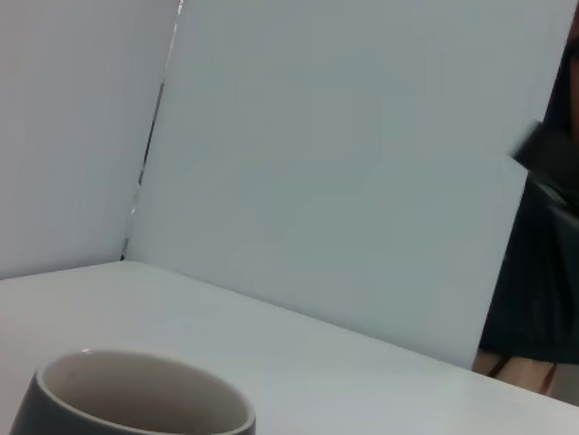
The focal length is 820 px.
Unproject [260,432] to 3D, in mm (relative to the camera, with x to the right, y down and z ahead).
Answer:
(-18, 135, 514)

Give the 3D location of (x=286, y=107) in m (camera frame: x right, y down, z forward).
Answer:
(-0.004, -0.115, 0.851)

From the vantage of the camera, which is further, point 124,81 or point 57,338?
point 124,81

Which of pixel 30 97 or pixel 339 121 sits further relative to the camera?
pixel 339 121

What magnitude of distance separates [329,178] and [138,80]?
22.0cm

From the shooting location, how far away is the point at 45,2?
0.661m

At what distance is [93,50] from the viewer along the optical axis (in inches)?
29.35

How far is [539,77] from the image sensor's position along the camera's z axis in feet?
2.542

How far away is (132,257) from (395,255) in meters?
0.297

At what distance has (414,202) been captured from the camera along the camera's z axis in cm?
81.6

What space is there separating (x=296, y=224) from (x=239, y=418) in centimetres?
55.7

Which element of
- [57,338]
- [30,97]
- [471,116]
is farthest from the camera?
[471,116]

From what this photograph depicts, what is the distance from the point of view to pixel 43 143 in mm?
714

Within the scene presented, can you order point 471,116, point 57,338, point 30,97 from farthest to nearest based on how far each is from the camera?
point 471,116 → point 30,97 → point 57,338

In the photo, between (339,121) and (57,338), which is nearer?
(57,338)

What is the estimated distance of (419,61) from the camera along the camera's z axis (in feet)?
2.646

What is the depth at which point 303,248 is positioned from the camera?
855 millimetres

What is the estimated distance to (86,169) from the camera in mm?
791

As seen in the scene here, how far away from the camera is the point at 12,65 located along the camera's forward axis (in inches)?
25.43

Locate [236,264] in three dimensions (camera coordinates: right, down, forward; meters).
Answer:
(-0.057, 0.051, 0.879)

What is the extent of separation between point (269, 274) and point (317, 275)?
52 mm

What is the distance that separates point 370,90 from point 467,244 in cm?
17.9

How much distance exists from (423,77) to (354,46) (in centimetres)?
7.6
